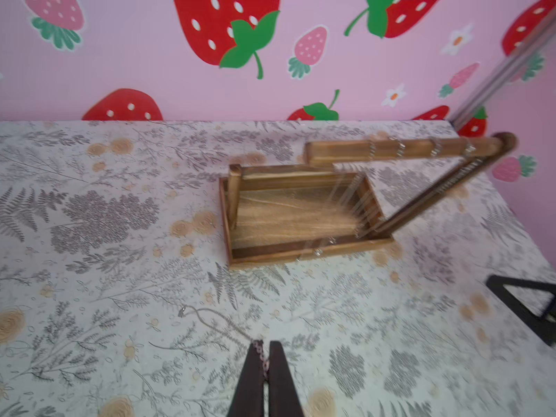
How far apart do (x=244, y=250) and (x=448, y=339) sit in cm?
36.1

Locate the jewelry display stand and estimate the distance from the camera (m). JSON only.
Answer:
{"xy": [303, 217], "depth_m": 0.439}

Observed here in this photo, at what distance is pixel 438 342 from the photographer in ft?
1.228

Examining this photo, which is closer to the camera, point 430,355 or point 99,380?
point 99,380

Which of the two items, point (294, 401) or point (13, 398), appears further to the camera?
point (13, 398)

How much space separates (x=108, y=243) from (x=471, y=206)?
0.723 metres

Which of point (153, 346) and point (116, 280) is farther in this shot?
point (116, 280)

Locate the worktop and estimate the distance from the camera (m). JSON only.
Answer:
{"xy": [90, 253], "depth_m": 0.348}

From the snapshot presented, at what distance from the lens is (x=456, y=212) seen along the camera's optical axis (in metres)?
0.514

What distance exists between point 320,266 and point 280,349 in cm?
32.6

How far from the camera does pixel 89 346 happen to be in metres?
0.295

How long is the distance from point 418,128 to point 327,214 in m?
0.407

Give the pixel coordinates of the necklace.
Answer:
(231, 323)

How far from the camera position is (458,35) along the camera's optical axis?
517mm

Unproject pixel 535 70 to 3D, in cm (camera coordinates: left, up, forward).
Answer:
(-63.0, 31.6, 59.9)

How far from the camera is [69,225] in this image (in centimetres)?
36.1

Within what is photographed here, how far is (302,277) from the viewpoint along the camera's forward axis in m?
0.387

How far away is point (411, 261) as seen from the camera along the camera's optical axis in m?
0.434

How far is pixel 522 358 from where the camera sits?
388mm

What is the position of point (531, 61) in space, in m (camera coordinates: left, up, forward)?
(-0.624, 0.339, 0.604)
